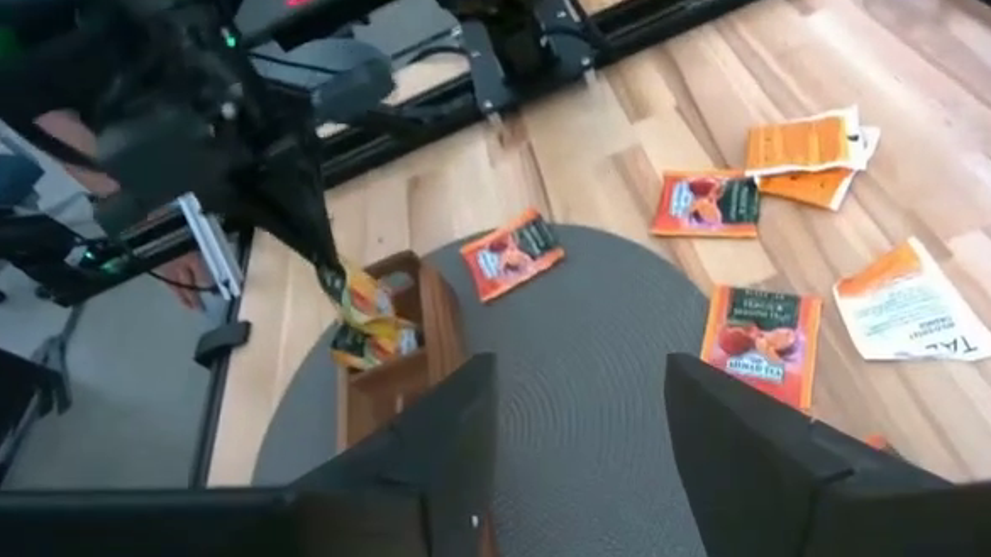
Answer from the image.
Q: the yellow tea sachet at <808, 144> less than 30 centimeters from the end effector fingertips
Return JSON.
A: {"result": false}
